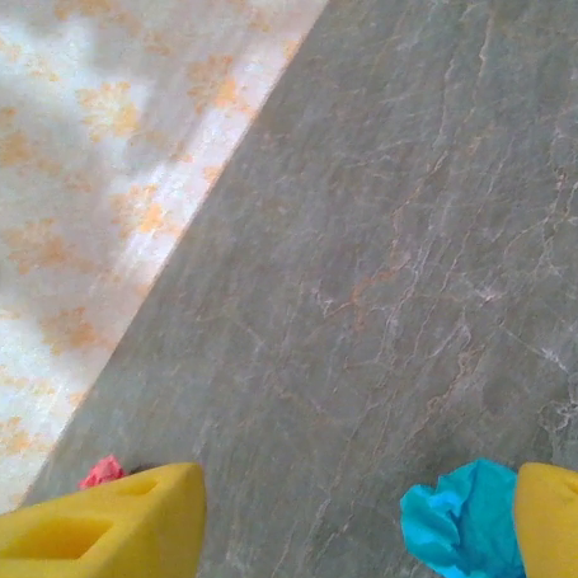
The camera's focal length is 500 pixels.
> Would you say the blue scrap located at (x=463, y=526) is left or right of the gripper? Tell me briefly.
Confirmed: right.
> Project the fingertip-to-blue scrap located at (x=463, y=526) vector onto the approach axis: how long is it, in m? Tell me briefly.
That'd be 0.051 m.
